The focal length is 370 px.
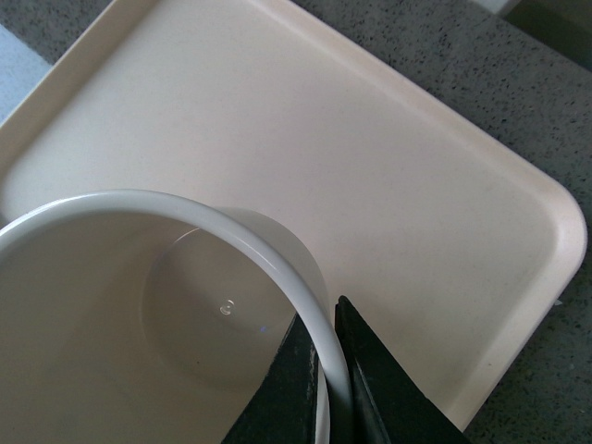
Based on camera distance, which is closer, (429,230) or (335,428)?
(335,428)

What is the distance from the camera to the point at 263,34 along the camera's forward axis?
232mm

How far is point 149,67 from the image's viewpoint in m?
0.23

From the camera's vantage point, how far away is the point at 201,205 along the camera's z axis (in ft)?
0.24

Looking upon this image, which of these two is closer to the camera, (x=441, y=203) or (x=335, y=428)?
(x=335, y=428)

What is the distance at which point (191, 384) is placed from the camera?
0.517 feet

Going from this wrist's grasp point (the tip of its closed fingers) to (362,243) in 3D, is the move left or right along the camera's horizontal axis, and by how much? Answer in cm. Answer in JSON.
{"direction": "right", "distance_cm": 2.9}

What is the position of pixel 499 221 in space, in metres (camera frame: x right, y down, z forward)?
(0.115, -0.003, 0.207)

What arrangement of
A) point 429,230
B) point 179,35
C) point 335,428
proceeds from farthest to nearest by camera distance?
point 179,35 → point 429,230 → point 335,428

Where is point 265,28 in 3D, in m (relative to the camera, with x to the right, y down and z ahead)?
(-0.019, -0.126, 0.232)

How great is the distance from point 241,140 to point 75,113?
10.7 centimetres

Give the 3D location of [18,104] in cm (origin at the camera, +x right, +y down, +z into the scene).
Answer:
(-16.7, -7.4, 21.9)

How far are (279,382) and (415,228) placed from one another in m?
0.16

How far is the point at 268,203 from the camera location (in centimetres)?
21.5

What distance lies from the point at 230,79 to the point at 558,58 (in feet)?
0.66

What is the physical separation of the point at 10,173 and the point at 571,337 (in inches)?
13.34

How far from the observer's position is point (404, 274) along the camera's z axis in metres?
0.20

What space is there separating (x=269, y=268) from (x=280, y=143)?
0.521 ft

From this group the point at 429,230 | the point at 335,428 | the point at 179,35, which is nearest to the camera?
the point at 335,428

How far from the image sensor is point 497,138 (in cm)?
21.7

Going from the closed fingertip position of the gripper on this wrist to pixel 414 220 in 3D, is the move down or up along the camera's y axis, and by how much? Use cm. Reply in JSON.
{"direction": "up", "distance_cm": 2.6}

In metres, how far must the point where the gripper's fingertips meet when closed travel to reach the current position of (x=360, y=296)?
0.11

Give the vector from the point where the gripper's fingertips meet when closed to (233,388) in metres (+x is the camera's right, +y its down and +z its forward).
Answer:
(-0.036, 0.049, 0.061)

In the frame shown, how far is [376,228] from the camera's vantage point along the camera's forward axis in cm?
21.0

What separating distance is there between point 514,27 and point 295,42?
13.8 cm

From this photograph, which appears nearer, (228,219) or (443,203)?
(228,219)

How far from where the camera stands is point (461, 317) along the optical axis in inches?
7.89
